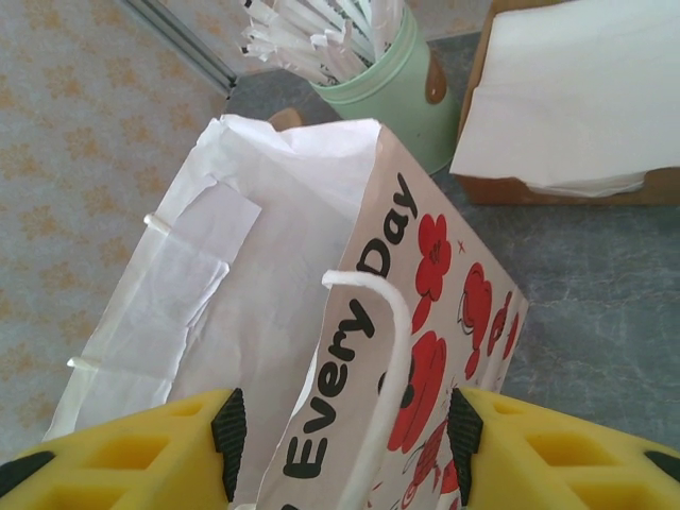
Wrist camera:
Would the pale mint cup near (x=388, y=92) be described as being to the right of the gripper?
yes
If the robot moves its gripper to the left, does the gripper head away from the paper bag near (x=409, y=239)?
yes
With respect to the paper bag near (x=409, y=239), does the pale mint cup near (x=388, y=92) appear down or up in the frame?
up
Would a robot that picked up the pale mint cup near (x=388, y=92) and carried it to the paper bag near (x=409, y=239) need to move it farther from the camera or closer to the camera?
closer
